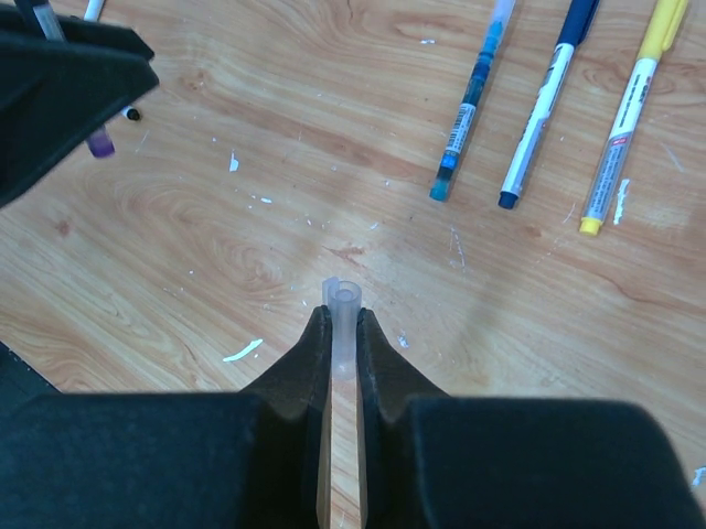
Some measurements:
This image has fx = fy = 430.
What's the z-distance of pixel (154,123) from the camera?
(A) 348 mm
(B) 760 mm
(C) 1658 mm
A
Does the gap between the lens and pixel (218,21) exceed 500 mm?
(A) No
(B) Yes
A
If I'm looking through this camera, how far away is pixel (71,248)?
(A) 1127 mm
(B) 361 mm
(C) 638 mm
B
